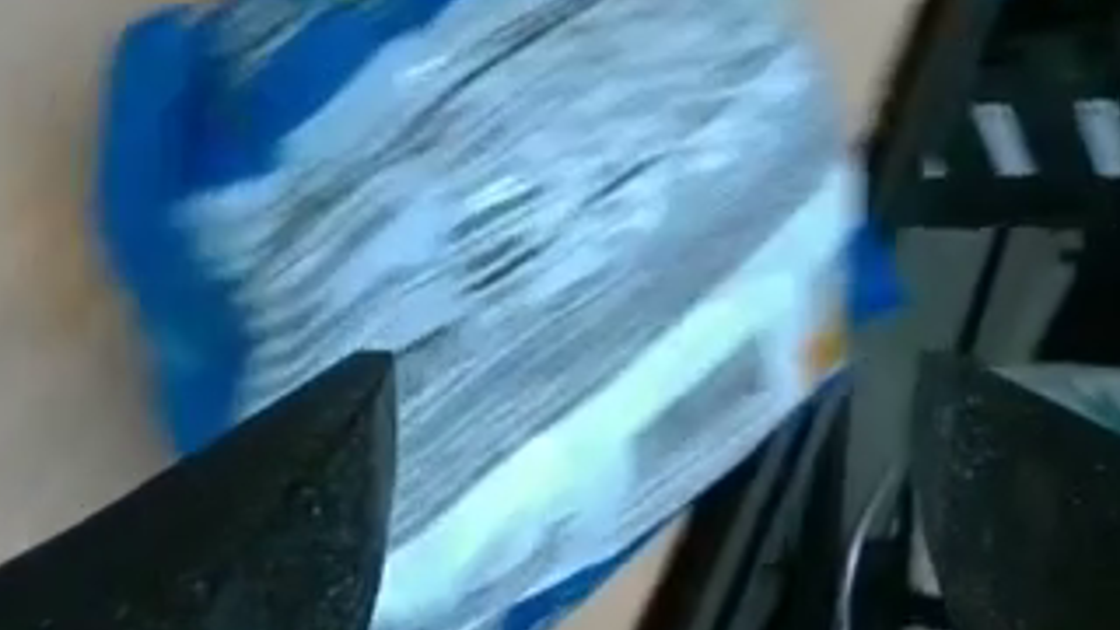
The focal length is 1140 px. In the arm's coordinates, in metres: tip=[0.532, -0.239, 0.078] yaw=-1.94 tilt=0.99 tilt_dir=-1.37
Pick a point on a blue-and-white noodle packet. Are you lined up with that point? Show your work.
Blue-and-white noodle packet: at (481, 222)
Going straight down, the gripper lands at: (443, 385)
Gap right in the image ~ 0.006 m
Gap up in the image ~ 0.018 m
Image right, in the arm's axes = (cos(yaw), sin(yaw)) = (cos(-1.94), sin(-1.94)) = (-0.361, -0.933)
Image up, in the arm's axes = (-sin(yaw), cos(yaw)) = (0.933, -0.361)
Move = gap right * image right + gap up * image up = 0.006 * (-0.361, -0.933) + 0.018 * (0.933, -0.361) = (0.015, -0.012) m
Target = tip + move = (0.532, -0.239) + (0.015, -0.012) = (0.547, -0.251) m
Length of the move = sqrt(0.015**2 + (-0.012)**2) = 0.019 m
Lined up (within 0.02 m)? 0.019 < 0.02, so yes
